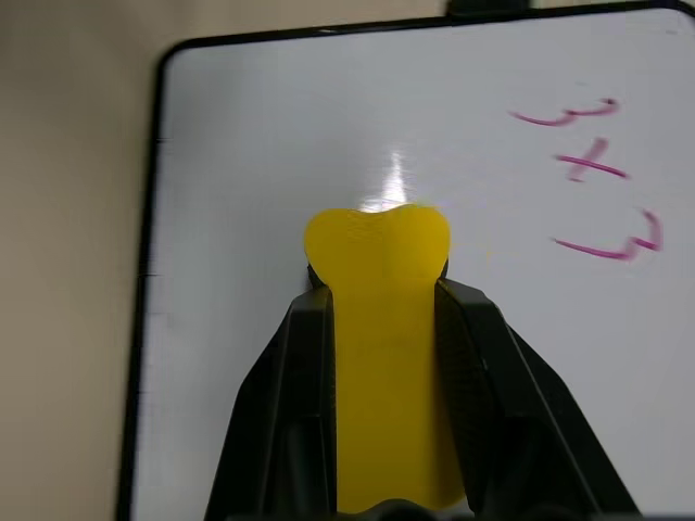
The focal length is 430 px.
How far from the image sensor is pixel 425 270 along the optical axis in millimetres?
98

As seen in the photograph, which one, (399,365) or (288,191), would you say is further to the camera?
(288,191)

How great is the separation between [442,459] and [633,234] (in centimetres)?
9.4

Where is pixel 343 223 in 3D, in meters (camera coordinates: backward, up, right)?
(-0.105, 0.009, 0.000)

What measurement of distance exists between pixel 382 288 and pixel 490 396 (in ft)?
0.124

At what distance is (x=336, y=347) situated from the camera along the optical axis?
9.3 cm

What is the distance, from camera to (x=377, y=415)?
86mm

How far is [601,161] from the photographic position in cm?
13.7

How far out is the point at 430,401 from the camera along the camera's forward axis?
0.290 ft

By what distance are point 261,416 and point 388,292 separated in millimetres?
42

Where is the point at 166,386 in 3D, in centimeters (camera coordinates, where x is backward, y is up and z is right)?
(-12.0, -3.6, -4.9)

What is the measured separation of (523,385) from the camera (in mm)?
64

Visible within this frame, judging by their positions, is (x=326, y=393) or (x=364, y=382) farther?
(x=364, y=382)

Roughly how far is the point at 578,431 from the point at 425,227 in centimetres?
5.6

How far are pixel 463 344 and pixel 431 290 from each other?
0.023m

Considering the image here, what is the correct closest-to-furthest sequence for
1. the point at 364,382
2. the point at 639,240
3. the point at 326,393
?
the point at 326,393 → the point at 364,382 → the point at 639,240

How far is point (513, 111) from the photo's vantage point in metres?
0.143

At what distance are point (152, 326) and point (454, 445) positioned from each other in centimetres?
8.9

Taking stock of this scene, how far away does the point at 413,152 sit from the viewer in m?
0.138

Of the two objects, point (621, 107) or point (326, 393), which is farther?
point (621, 107)

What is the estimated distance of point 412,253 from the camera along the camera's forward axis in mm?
100

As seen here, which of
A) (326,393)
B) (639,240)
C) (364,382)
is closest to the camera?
(326,393)

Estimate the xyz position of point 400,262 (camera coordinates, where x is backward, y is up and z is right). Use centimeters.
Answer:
(-9.8, 0.0, 1.3)
